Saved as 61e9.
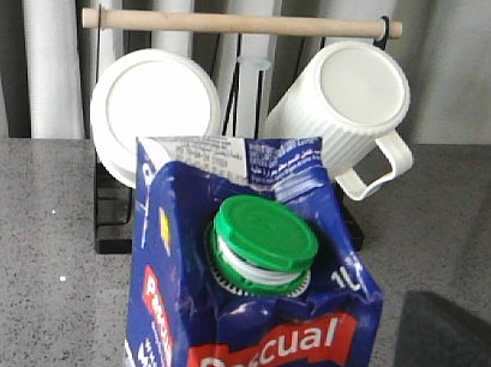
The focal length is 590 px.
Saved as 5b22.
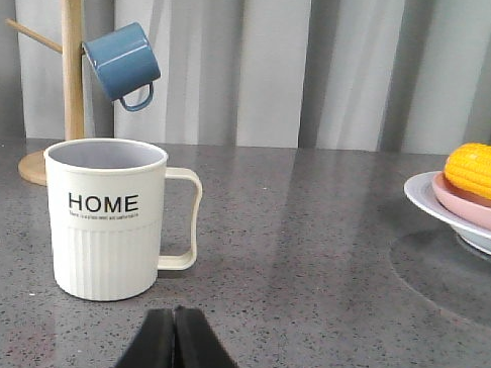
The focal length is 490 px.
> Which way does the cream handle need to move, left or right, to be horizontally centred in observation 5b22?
right
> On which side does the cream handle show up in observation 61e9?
right
